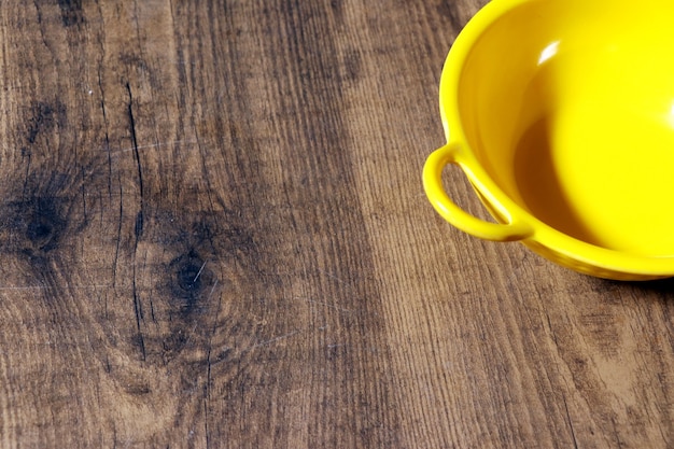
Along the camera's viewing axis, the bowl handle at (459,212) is 58.5 cm out.
